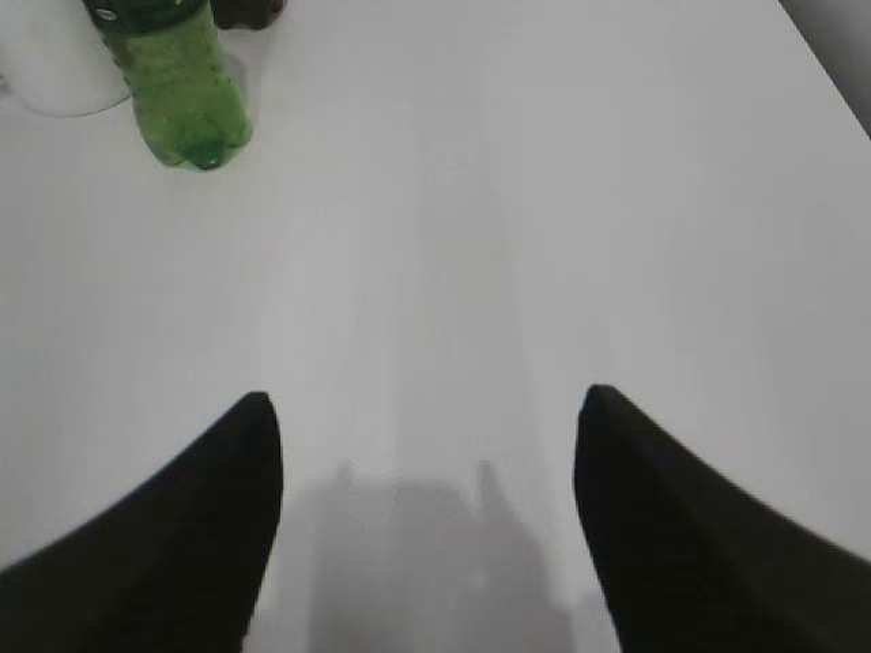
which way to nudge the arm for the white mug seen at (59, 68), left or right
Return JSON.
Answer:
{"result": "left"}
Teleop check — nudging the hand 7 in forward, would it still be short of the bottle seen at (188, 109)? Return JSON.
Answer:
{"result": true}
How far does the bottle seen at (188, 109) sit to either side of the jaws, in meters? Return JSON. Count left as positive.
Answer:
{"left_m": 0.125}
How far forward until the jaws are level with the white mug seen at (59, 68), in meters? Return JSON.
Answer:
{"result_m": 0.327}
